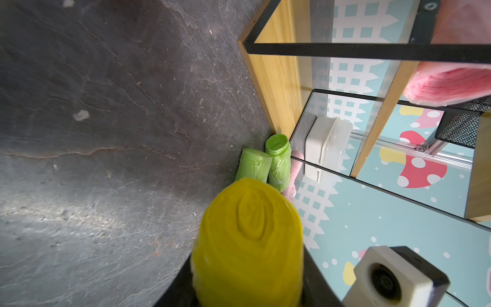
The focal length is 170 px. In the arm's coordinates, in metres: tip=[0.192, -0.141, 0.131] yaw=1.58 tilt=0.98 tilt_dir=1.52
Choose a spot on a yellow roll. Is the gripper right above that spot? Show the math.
Yellow roll: at (248, 248)
Where the gripper would land: (136, 170)
Error right in the picture ≈ -0.017 m, ignoring height (the point only appears right of the landing spot because of the viewpoint)
Error up in the picture ≈ 0.029 m, ignoring height (the point only appears below the landing spot because of the viewpoint)
Picture right, in the arm's axes = (cos(yaw), sin(yaw)) = (cos(1.58), sin(1.58)) = (-0.009, 1.000)
Picture up, in the arm's axes = (-sin(yaw), cos(yaw)) = (-1.000, -0.009)
Move = error right × picture right + error up × picture up = -0.017 × (-0.009, 1.000) + 0.029 × (-1.000, -0.009) = (-0.029, -0.017) m
Target = tip + move = (0.192, -0.141) + (-0.029, -0.017) = (0.163, -0.158) m
Distance to move = √((-0.029)² + (-0.017)²) = 0.034 m
Lined up (within 0.02 m)? 0.034 ≥ 0.02, so no
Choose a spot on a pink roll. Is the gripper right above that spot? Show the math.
Pink roll: at (442, 83)
Where the gripper would land: (136, 170)
Error right in the picture ≈ 0.181 m
Error up in the picture ≈ 0.062 m
Picture right, in the arm's axes = (cos(yaw), sin(yaw)) = (cos(1.58), sin(1.58)) = (-0.009, 1.000)
Picture up, in the arm's axes = (-sin(yaw), cos(yaw)) = (-1.000, -0.009)
Move = error right × picture right + error up × picture up = 0.181 × (-0.009, 1.000) + 0.062 × (-1.000, -0.009) = (-0.064, 0.180) m
Target = tip + move = (0.192, -0.141) + (-0.064, 0.180) = (0.128, 0.039) m
Distance to move = √((-0.064)² + 0.180²) = 0.191 m
Lined up (within 0.02 m)? 0.191 ≥ 0.02, so no
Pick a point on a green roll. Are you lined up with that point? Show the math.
Green roll: at (254, 163)
Where the gripper would land: (136, 170)
Error right in the picture ≈ 0.142 m
Error up in the picture ≈ -0.059 m, ignoring height (the point only appears above the landing spot because of the viewpoint)
Picture right, in the arm's axes = (cos(yaw), sin(yaw)) = (cos(1.58), sin(1.58)) = (-0.009, 1.000)
Picture up, in the arm's axes = (-sin(yaw), cos(yaw)) = (-1.000, -0.009)
Move = error right × picture right + error up × picture up = 0.142 × (-0.009, 1.000) + (-0.059) × (-1.000, -0.009) = (0.058, 0.143) m
Target = tip + move = (0.192, -0.141) + (0.058, 0.143) = (0.250, 0.002) m
Distance to move = √(0.058² + 0.143²) = 0.154 m
Lined up (within 0.02 m)? 0.154 ≥ 0.02, so no
